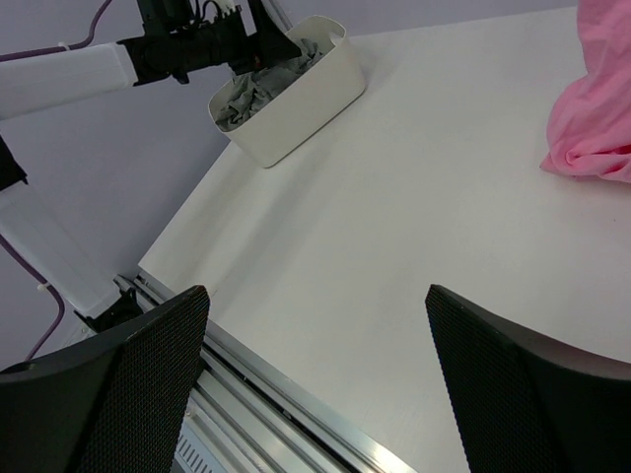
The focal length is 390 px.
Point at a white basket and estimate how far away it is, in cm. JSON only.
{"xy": [333, 83], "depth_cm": 70.0}
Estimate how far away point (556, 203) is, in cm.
44.4
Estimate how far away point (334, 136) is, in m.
0.727
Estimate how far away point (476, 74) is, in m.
0.624
